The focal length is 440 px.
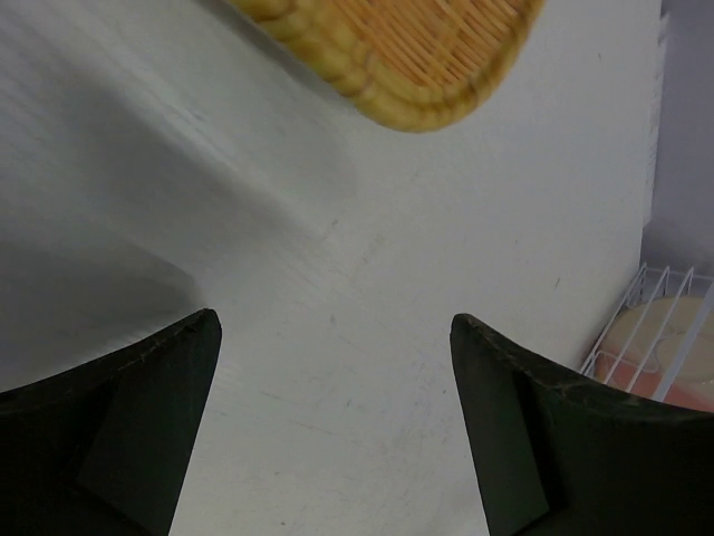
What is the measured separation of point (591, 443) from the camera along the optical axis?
6.2 centimetres

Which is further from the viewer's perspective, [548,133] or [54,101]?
[548,133]

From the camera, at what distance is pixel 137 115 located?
0.117m

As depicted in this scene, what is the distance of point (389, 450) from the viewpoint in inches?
12.25

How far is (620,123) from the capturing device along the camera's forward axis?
0.354m

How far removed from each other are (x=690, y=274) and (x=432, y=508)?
0.497 meters

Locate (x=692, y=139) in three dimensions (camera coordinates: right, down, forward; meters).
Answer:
(0.360, -0.139, 0.453)

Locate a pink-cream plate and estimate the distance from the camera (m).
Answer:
[667,357], 0.566 m

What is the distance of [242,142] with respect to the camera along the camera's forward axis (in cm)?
14.1

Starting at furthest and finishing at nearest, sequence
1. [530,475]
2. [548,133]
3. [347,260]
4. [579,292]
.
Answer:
[579,292], [548,133], [347,260], [530,475]

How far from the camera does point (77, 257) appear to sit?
12.1cm

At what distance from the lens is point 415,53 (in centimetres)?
15.1

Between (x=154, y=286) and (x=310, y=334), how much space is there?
0.080 m

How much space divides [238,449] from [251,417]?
1.7cm

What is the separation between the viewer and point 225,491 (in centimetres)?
20.7

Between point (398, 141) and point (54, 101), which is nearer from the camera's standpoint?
point (54, 101)

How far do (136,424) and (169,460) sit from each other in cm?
2.2

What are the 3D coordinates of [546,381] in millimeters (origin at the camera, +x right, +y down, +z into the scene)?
(39, 21, 85)
